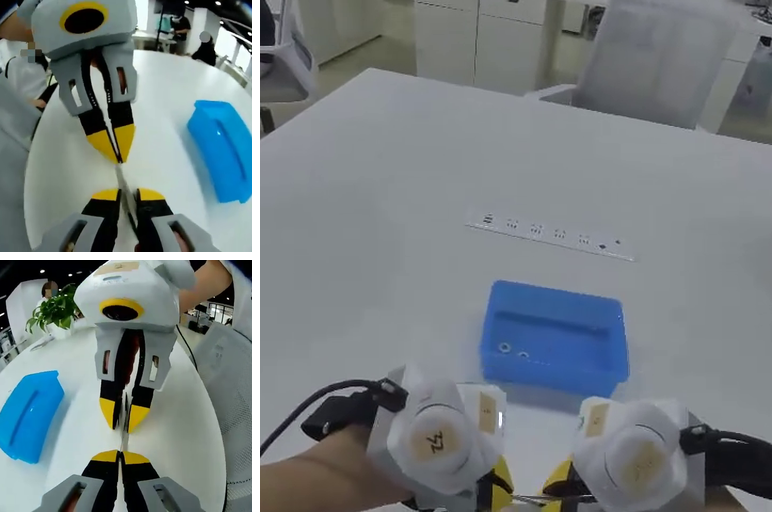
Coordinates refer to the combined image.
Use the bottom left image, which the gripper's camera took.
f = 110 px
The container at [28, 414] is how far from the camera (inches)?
6.5 in
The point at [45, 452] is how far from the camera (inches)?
4.6 in
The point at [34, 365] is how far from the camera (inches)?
13.4 in
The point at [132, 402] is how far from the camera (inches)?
4.7 in
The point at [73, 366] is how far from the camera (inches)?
11.3 in
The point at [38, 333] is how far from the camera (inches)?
65.6 in
